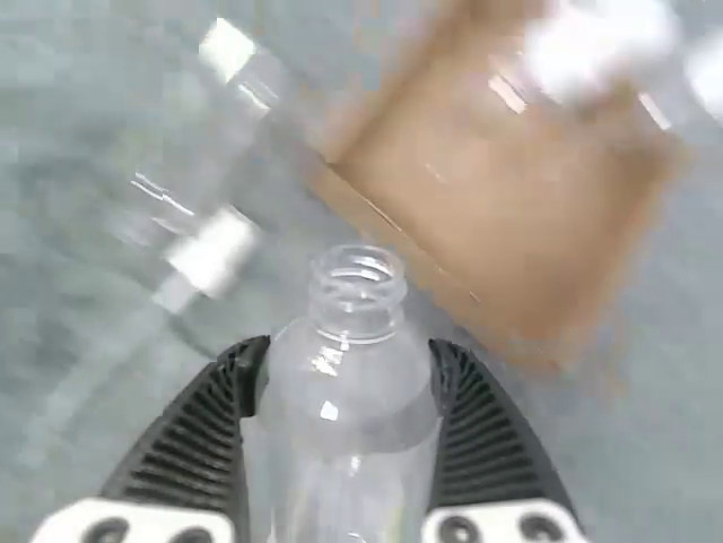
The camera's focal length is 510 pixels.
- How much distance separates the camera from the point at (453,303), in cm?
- Approximately 29.1 cm.
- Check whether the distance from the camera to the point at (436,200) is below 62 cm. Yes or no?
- yes
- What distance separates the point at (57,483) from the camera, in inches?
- 9.3 in or so.
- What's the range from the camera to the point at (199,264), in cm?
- About 26.2 cm from the camera.
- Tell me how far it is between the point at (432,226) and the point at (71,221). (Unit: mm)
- 190 mm
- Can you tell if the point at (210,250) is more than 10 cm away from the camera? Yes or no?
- yes
